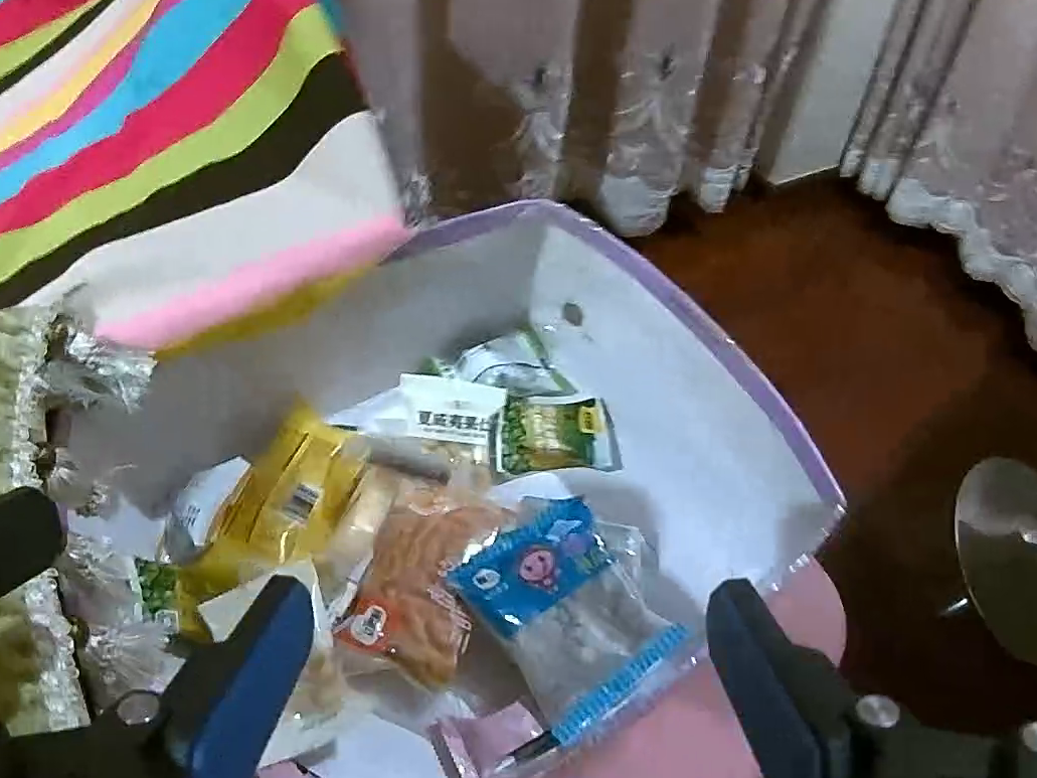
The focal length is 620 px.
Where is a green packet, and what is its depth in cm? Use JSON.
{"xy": [538, 432], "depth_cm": 38.5}
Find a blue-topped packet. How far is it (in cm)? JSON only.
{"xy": [582, 636], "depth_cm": 28.9}
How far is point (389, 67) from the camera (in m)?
0.681
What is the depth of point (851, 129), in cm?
124.0
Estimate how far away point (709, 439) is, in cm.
33.4
